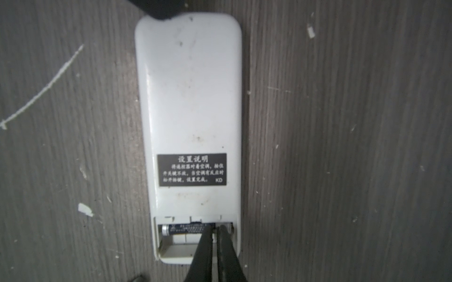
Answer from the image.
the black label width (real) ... 0.6 inches
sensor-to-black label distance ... 3.3 inches
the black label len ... 1.4 inches
